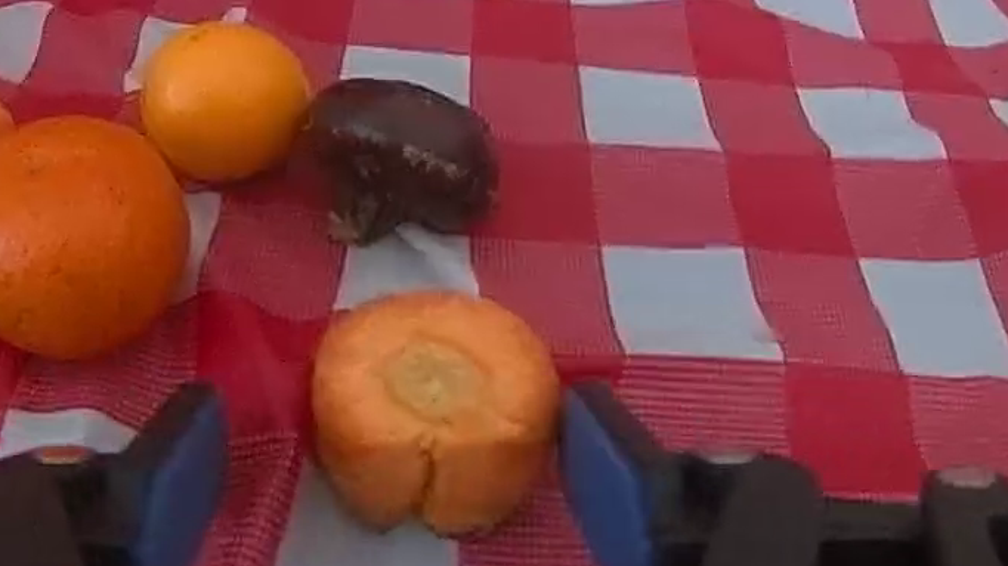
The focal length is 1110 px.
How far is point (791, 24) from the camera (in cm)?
28.2
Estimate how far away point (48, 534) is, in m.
0.08
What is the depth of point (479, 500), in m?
0.15
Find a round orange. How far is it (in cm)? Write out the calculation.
Pixel: (64, 222)
Opposite edges: (28, 350), (104, 121)
Size in pixels = √((104 − 28)² + (350 − 121)²) = 241 px
Actual size ≈ 3.9 cm
Distance from the camera = focal length × actual size ÷ size in pixels = 1110 × 3.9 ÷ 241 = 18.0 cm
